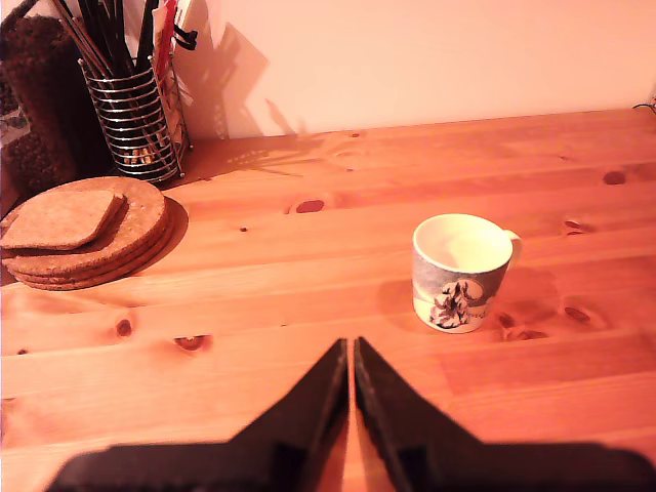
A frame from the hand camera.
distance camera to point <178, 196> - 0.592 m
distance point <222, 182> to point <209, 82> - 0.166 m
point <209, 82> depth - 0.671 m
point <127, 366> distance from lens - 0.386 m
